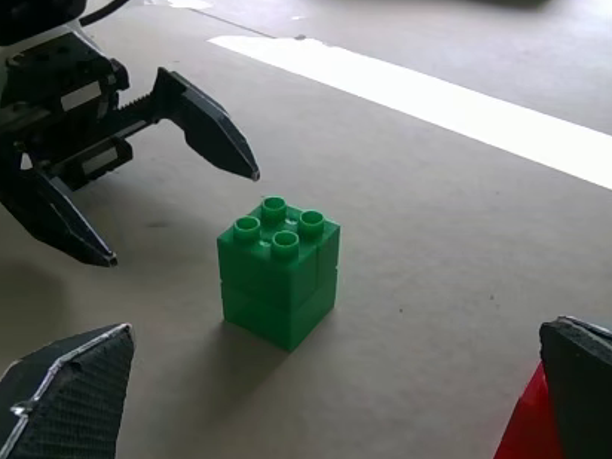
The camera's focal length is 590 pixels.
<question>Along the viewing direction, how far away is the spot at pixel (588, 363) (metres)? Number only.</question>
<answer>0.083</answer>
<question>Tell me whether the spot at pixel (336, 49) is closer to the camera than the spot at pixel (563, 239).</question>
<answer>no</answer>
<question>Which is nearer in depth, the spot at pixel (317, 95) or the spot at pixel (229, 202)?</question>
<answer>spot at pixel (229, 202)</answer>
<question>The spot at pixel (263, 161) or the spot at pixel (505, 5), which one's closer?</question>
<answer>spot at pixel (263, 161)</answer>
